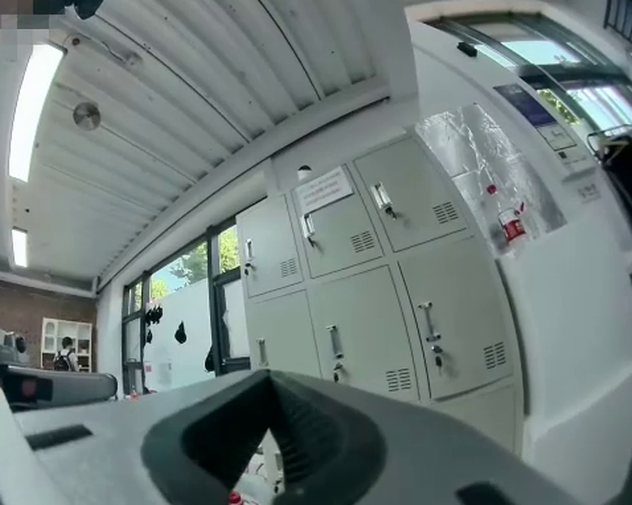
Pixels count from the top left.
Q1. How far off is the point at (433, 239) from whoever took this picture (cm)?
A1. Roughly 61.9 centimeters.

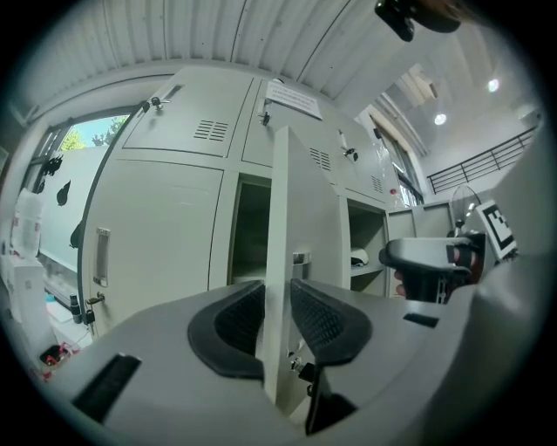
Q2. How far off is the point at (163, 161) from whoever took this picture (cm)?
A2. Roughly 19.5 centimeters.

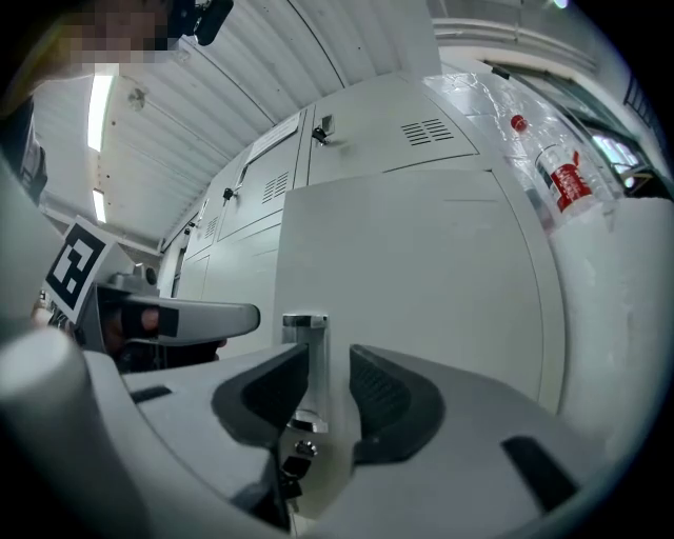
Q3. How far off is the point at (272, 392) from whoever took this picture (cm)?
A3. Roughly 6.9 centimeters.

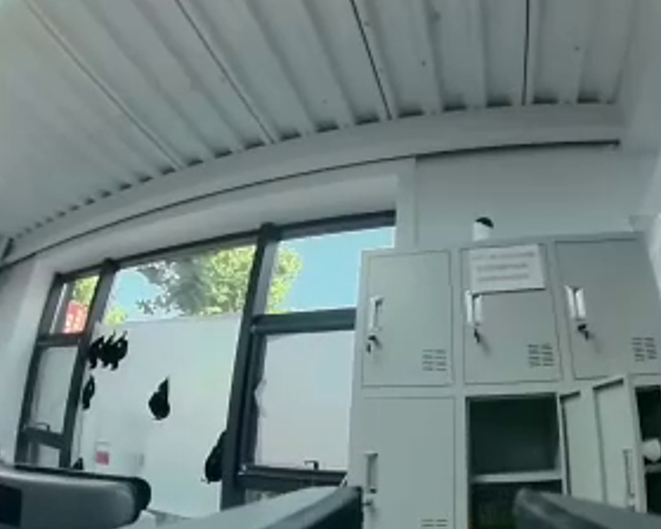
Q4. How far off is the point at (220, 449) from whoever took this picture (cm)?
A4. Roughly 182.0 centimeters.

